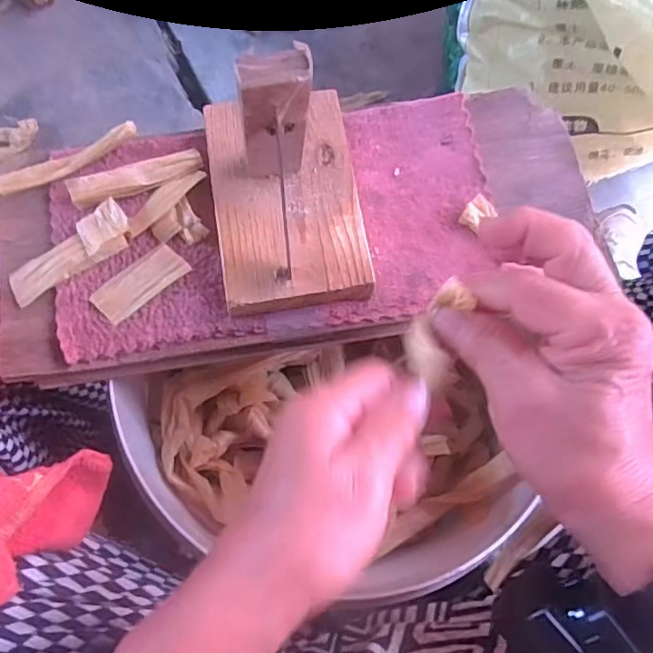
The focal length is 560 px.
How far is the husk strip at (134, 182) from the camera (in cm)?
36.9
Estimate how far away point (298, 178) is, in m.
0.26
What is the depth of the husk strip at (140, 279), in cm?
35.1
